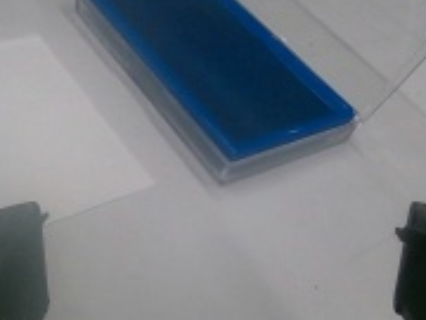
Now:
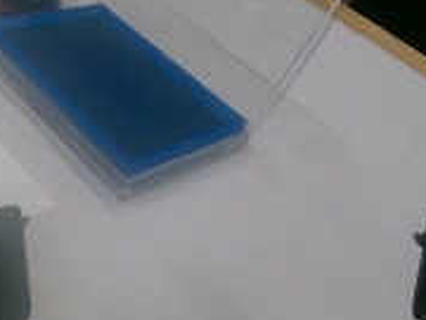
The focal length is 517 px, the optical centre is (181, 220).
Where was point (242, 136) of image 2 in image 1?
[348, 127]
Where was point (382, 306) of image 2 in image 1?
out of view
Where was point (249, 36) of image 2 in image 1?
[366, 19]
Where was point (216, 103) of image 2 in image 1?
[324, 89]
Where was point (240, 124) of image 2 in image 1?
[348, 114]
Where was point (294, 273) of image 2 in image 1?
hidden
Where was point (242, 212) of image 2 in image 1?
[344, 209]
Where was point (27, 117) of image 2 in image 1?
[127, 89]
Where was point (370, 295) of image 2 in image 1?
out of view
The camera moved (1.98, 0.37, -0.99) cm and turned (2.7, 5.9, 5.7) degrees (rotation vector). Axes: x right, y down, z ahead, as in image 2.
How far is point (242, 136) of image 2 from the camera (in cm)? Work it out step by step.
In image 1: (348, 127)
Lens distortion: small
With the camera's turn undone = (348, 127) rotated by (-2.7, -5.9, -5.7) degrees = (282, 141)
Shift in x = 282 − 242 = 40 px
Pixels from centre = 282 − 181 = 101 px
Depth = (focal length × move right − pixels from centre × move ahead) / shift = (517 × 1.98 − 101 × (-0.99)) / 40 = (1023.66 − (-99.99)) / 40 = 1123.65 / 40 = 28.1 cm
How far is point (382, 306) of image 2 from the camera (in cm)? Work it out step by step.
In image 1: out of view, so can't triangulate
Depth by eye ≈ 23.1 cm
